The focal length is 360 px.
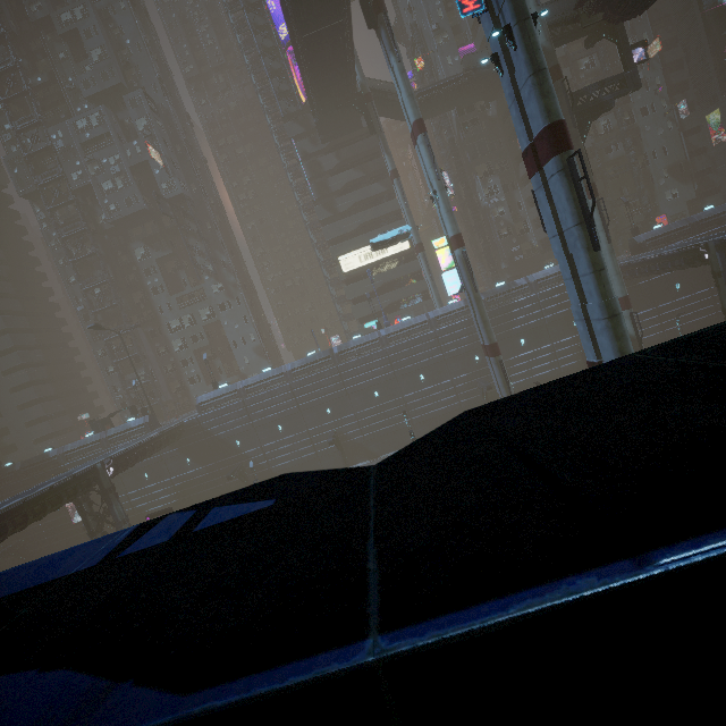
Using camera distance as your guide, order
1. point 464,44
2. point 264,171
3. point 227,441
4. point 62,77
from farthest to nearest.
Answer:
point 264,171 > point 62,77 > point 464,44 > point 227,441

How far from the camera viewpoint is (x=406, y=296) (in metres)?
52.8

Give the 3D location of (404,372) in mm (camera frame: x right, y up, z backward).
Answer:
(4808, -1120, -42156)

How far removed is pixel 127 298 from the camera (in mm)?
55906

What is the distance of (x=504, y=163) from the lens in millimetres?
51625

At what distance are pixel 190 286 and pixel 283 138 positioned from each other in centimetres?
2770

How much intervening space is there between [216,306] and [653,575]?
61154mm

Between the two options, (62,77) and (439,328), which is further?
(62,77)

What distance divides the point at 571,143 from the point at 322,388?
3395cm

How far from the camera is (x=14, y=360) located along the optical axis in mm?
58156

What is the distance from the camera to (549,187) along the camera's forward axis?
13.8 meters

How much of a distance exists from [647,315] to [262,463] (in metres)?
47.4

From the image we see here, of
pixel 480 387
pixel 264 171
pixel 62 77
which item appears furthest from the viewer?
pixel 264 171

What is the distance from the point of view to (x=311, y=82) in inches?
1521

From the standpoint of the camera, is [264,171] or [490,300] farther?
[264,171]

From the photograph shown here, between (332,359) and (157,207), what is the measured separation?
126 ft

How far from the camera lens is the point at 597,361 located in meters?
14.8

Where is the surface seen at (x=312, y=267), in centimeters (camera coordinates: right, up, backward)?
(-1093, 2075, -7856)

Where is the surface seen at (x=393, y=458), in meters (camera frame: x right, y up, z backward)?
(0.13, -0.40, -1.51)

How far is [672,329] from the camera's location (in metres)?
40.8

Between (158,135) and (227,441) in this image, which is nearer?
(227,441)

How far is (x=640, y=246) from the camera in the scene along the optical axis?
4075cm

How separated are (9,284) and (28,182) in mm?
17993
